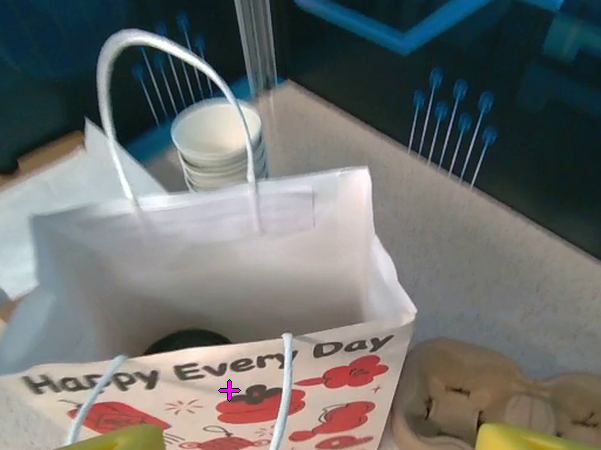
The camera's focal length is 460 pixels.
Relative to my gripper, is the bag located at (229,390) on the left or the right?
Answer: left
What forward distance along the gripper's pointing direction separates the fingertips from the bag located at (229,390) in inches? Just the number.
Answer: 5.3
